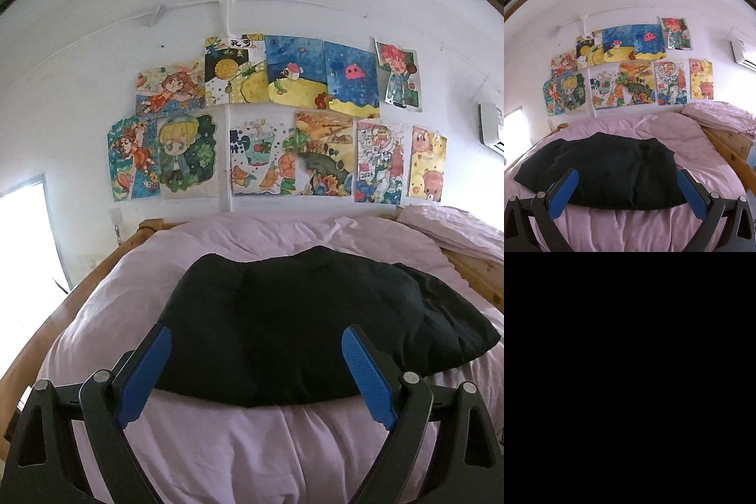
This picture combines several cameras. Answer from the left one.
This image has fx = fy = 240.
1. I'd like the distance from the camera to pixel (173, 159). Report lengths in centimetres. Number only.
86.3
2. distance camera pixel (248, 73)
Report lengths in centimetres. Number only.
72.3
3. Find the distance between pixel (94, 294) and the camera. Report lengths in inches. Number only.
16.5
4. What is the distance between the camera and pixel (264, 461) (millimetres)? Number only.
200
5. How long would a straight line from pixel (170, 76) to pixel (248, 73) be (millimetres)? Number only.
302
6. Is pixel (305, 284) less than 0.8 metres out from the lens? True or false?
true
